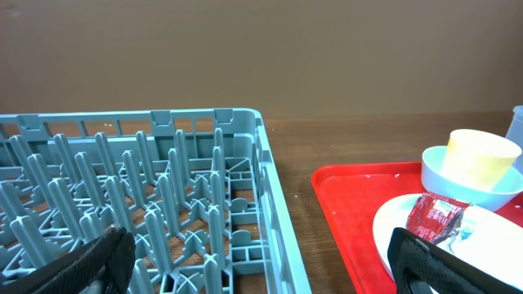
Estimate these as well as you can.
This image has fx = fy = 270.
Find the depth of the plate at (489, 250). 30 centimeters
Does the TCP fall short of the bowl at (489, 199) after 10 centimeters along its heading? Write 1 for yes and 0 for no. 1
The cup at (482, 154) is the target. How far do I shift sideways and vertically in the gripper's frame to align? right by 27 centimeters and down by 8 centimeters
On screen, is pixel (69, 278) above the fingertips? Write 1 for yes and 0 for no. 0
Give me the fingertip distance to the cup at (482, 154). 36 centimeters
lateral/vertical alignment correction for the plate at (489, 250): right by 26 centimeters and down by 16 centimeters
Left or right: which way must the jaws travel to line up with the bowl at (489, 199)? right
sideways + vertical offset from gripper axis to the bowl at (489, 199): right by 28 centimeters and down by 13 centimeters
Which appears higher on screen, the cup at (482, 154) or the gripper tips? the cup at (482, 154)
